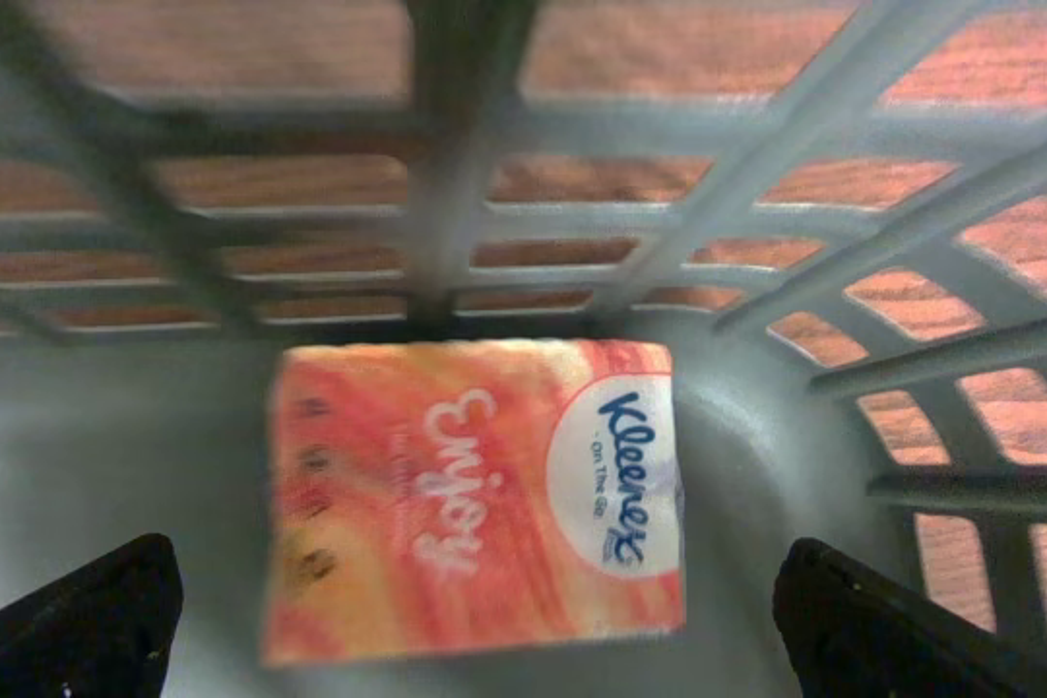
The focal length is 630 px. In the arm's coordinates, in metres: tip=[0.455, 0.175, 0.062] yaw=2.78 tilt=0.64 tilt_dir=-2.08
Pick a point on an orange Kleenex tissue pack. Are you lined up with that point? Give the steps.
Orange Kleenex tissue pack: at (474, 493)
Where the gripper would land, going straight down: (458, 559)
Offset right in the picture ≈ 0.002 m
Offset up in the picture ≈ 0.011 m
Picture right, in the arm's axes = (cos(yaw), sin(yaw)) = (cos(2.78), sin(2.78)) = (-0.935, 0.354)
Picture up, in the arm's axes = (-sin(yaw), cos(yaw)) = (-0.354, -0.935)
Move = offset right × picture right + offset up × picture up = 0.002 × (-0.935, 0.354) + 0.011 × (-0.354, -0.935) = (-0.006, -0.010) m
Target = tip + move = (0.455, 0.175) + (-0.006, -0.010) = (0.449, 0.165) m
Distance to move = √((-0.006)² + (-0.010)²) = 0.012 m
Lined up (within 0.02 m)? 0.012 < 0.02, so yes
